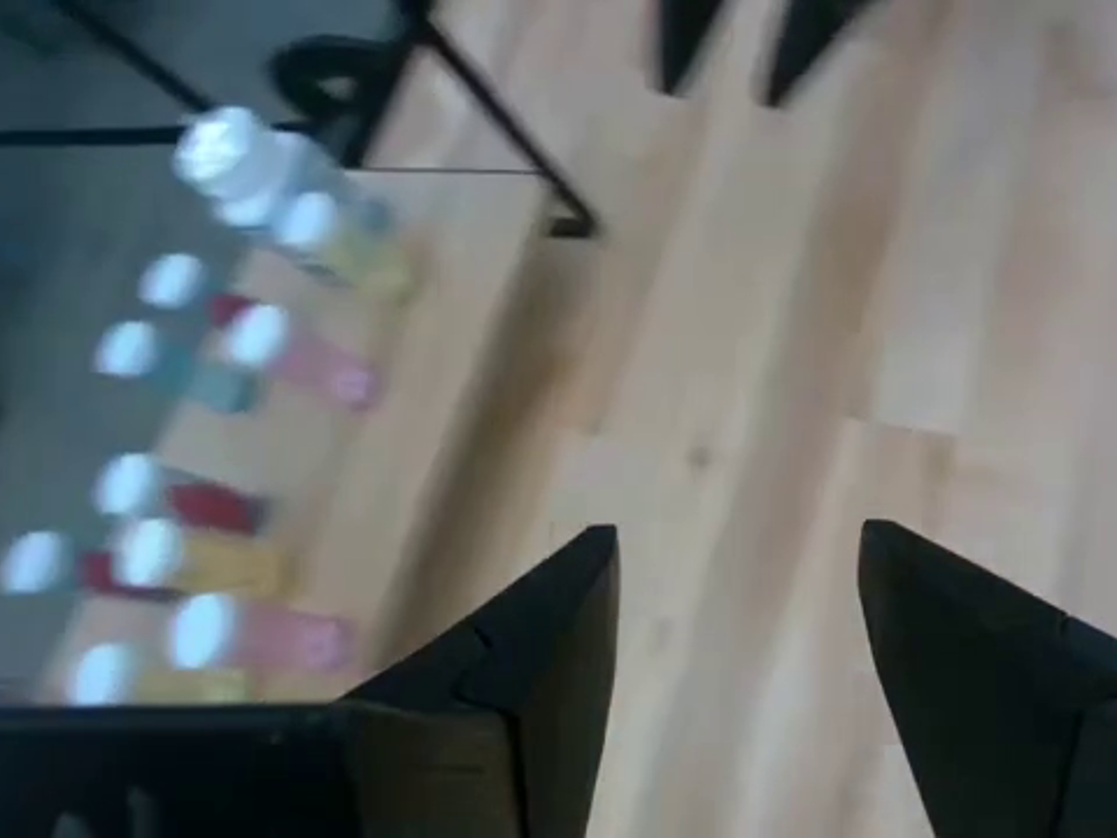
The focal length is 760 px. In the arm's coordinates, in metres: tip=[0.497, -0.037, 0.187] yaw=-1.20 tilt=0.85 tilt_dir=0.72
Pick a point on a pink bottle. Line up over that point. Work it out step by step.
Pink bottle: at (271, 348)
Spot straight below the gripper: (894, 687)
Offset right in the picture: about -0.218 m
Offset up in the picture: about 0.130 m
Picture right, in the arm's axes = (cos(yaw), sin(yaw)) = (cos(-1.20), sin(-1.20)) = (0.362, -0.932)
Picture up, in the arm's axes = (-sin(yaw), cos(yaw)) = (0.932, 0.362)
Move = offset right * picture right + offset up * picture up = -0.218 * (0.362, -0.932) + 0.130 * (0.932, 0.362) = (0.042, 0.250) m
Target = tip + move = (0.497, -0.037) + (0.042, 0.250) = (0.539, 0.213) m
Length of the move = sqrt(0.042^2 + 0.250^2) = 0.254 m
Lined up before the move (within 0.02 m)? 0.254 >= 0.02, so no
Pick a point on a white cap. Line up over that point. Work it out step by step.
White cap: at (203, 627)
Spot straight below the gripper: (894, 687)
Offset right in the picture: about -0.223 m
Offset up in the picture: about 0.019 m
Picture right, in the arm's axes = (cos(yaw), sin(yaw)) = (cos(-1.20), sin(-1.20)) = (0.362, -0.932)
Picture up, in the arm's axes = (-sin(yaw), cos(yaw)) = (0.932, 0.362)
Move = offset right * picture right + offset up * picture up = -0.223 * (0.362, -0.932) + 0.019 * (0.932, 0.362) = (-0.063, 0.215) m
Target = tip + move = (0.497, -0.037) + (-0.063, 0.215) = (0.434, 0.178) m
Length of the move = sqrt((-0.063)^2 + 0.215^2) = 0.224 m
Lined up before the move (within 0.02 m)? 0.224 >= 0.02, so no
